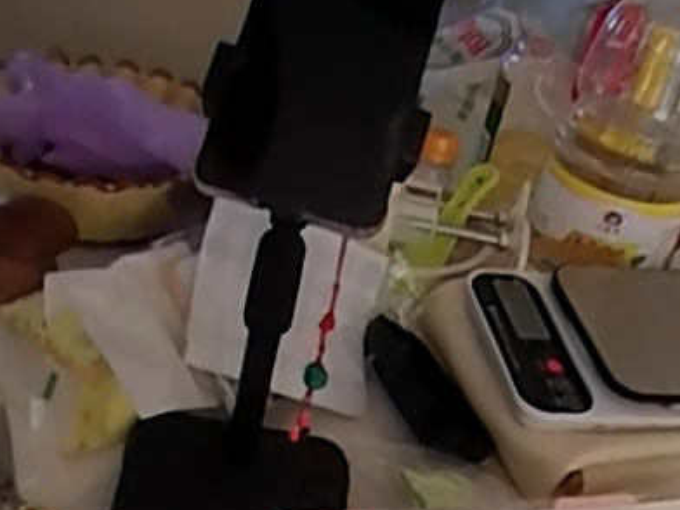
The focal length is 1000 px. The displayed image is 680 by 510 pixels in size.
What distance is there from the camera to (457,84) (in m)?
1.23

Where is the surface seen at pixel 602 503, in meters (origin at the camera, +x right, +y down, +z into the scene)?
(0.135, 0.127, 0.530)

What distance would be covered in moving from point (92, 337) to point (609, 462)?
0.956 feet

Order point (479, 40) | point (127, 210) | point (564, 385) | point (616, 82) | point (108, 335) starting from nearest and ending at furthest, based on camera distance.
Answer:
point (108, 335), point (564, 385), point (127, 210), point (616, 82), point (479, 40)

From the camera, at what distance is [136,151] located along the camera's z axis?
689 millimetres

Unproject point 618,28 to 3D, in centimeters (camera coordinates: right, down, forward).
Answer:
(19.0, -15.5, 68.9)

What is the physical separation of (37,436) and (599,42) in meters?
0.45

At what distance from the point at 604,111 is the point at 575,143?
0.152 ft

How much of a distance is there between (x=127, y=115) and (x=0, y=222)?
0.482 feet

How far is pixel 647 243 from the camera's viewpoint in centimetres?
70.6

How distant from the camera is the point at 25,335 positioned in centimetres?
54.9

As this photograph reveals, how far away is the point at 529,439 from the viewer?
58.1cm

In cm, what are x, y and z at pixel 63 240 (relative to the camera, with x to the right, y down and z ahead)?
(-16.1, -0.8, 57.7)

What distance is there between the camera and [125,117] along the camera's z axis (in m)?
0.69

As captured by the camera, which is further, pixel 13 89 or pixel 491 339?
pixel 13 89

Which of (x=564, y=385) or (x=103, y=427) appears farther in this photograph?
(x=564, y=385)

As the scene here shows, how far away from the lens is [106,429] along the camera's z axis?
1.769ft

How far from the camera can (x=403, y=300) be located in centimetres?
66.3

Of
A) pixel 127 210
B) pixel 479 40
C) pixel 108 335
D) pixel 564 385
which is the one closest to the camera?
pixel 108 335

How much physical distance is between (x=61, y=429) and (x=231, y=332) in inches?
4.11

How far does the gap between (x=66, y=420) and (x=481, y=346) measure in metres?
0.25

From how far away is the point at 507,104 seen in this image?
783 mm

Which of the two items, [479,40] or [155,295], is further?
[479,40]
